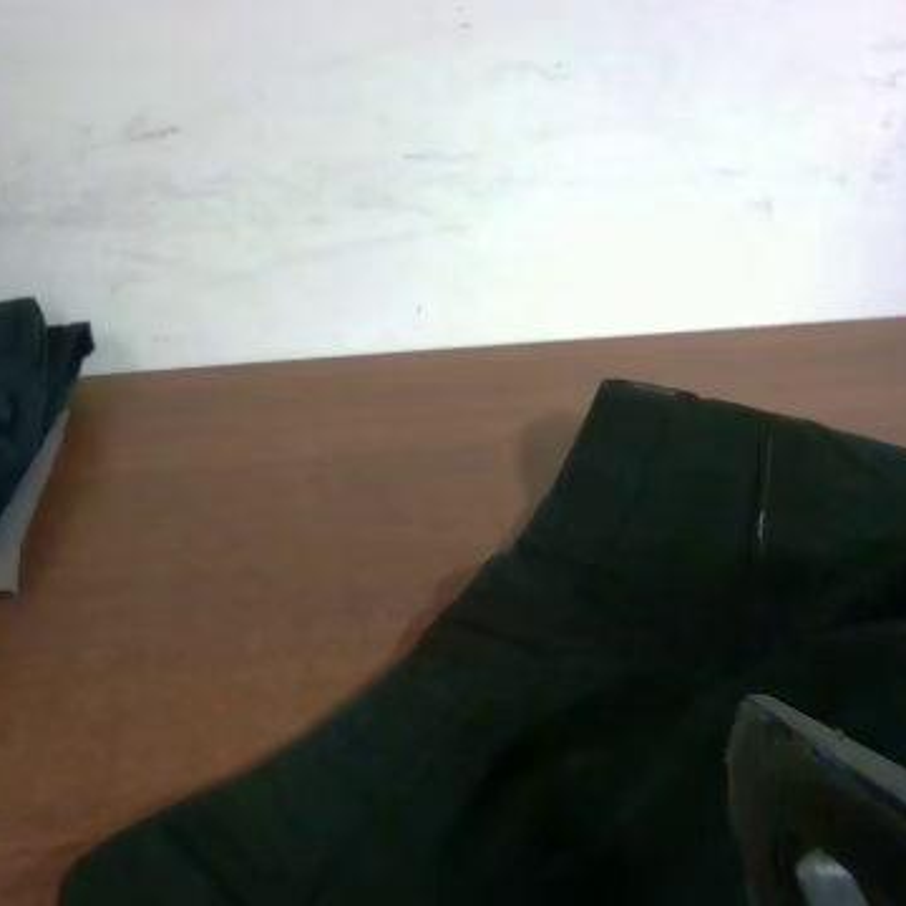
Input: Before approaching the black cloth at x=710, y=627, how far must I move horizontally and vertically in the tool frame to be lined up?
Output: Right 16.5 centimeters, then down 15.4 centimeters.
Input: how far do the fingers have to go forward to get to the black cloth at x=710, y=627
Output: About 21.8 centimeters.
